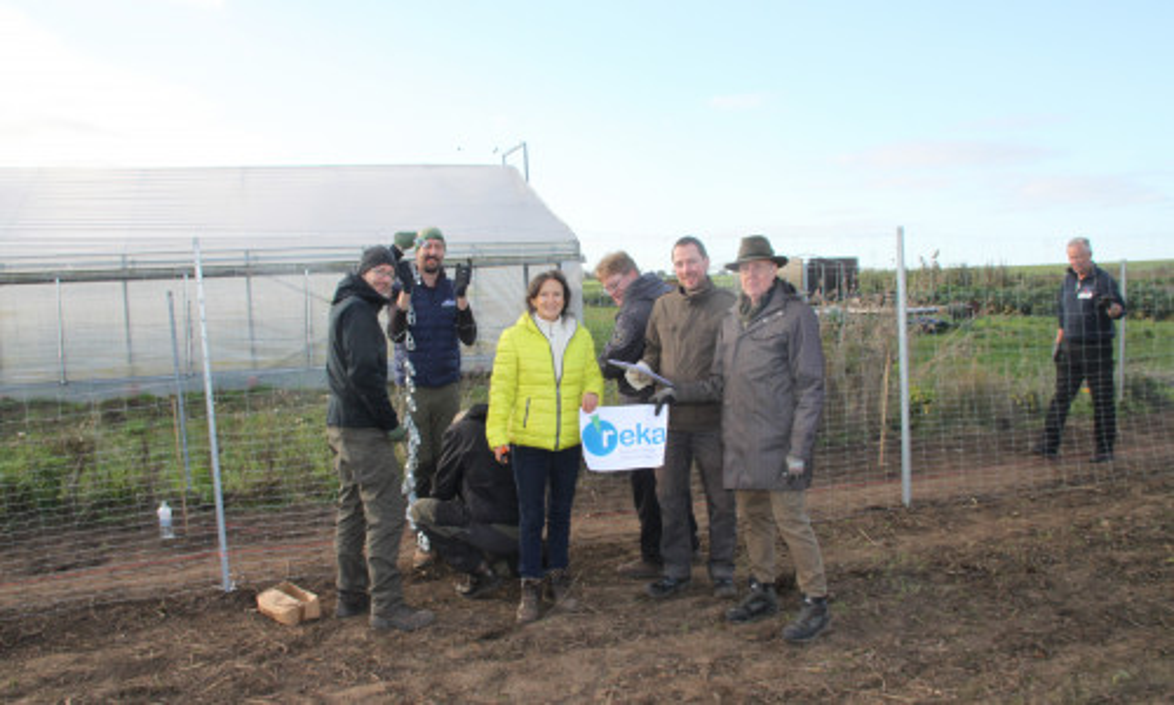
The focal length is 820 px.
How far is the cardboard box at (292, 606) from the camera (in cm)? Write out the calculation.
Edges: (262, 591), (319, 618)
True size ≈ 34.2 cm
Size in pixels = sqrt((319 - 262)^2 + (618 - 591)^2) = 63 px
Distance from the camera = focal length * true size / size in pixels = 820 * 34.2 / 63 = 445.1 cm
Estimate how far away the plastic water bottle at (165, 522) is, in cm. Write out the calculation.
Edges: (163, 500), (167, 540)
True size ≈ 28.2 cm
Size in pixels = sqrt((167 - 163)^2 + (540 - 500)^2) = 40 px
Distance from the camera = focal length * true size / size in pixels = 820 * 28.2 / 40 = 578.1 cm
